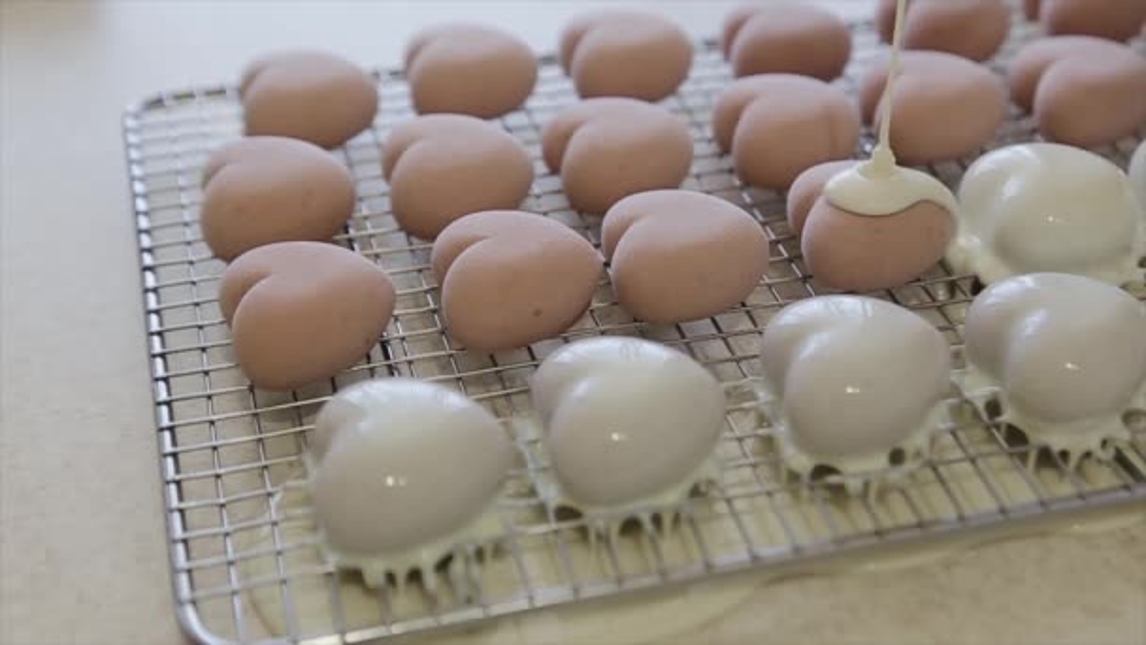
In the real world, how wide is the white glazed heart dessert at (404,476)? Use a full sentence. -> The width across the white glazed heart dessert at (404,476) works out to 2.4 inches.
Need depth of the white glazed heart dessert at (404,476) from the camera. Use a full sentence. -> The distance from the camera to the white glazed heart dessert at (404,476) is 23.3 inches.
